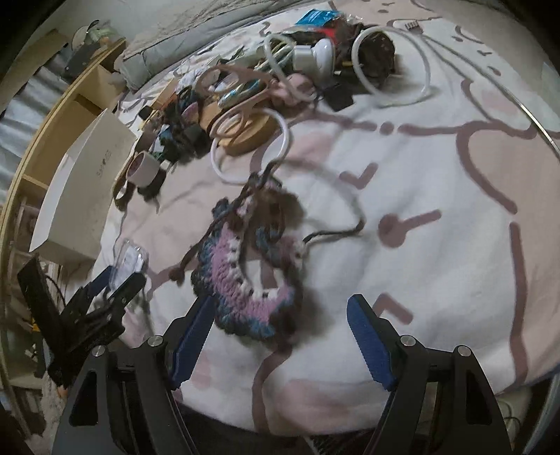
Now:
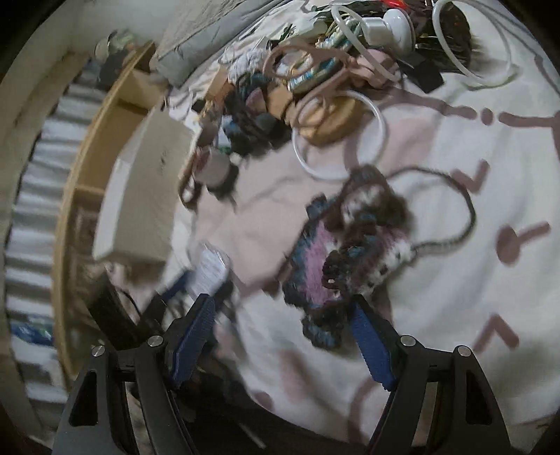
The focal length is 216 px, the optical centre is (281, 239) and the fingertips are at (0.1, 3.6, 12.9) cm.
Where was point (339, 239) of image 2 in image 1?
[240, 236]
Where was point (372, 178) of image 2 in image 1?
[266, 183]
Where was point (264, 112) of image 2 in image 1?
[195, 123]
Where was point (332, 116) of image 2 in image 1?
[247, 129]
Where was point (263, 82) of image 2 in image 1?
[202, 97]
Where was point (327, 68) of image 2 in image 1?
[250, 88]
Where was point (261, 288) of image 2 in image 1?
[170, 277]
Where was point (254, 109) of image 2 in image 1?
[188, 121]
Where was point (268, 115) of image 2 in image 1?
[197, 126]
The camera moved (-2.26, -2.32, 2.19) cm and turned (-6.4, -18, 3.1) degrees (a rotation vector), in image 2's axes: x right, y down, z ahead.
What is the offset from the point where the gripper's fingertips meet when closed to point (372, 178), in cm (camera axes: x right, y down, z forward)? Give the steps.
In image 1: (266, 183)
Lens distortion: too large to triangulate
Depth ~ 11.2 cm
Right of the camera ~ 5.2 cm
Down from the camera ~ -3.5 cm
Offset = (right, down, depth) - fingertips = (5.2, -3.5, 11.2) - (0.1, 3.6, 12.9) = (5.1, -7.1, -1.7) cm
Between the fingers? no
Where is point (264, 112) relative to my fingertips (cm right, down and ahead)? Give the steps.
In image 1: (195, 123)
Lens distortion: too large to triangulate
Depth ~ 19.0 cm
Right of the camera ~ -1.7 cm
Down from the camera ~ -12.8 cm
Offset = (right, down, depth) - fingertips = (-1.7, -12.8, 19.0) - (0.1, 3.6, 12.9) = (-1.8, -16.4, 6.1) cm
Between the fingers? no
